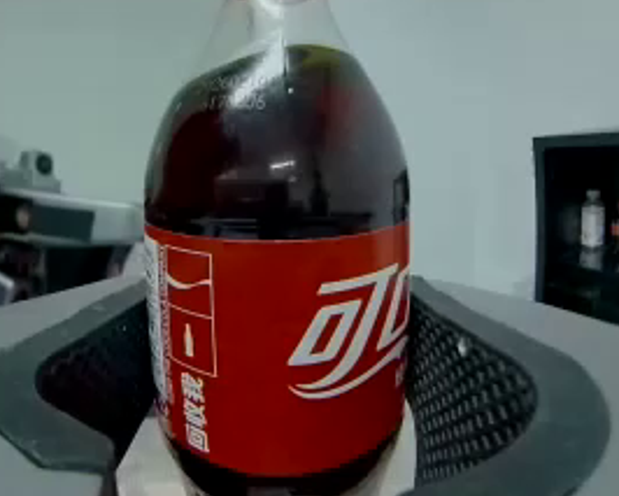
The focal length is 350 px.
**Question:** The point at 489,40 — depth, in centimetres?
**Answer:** 128.5

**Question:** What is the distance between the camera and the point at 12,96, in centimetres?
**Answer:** 113.4

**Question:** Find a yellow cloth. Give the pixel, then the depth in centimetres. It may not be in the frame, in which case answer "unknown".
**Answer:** unknown

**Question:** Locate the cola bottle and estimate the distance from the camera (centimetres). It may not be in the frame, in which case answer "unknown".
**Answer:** 278,310, 7.3 cm

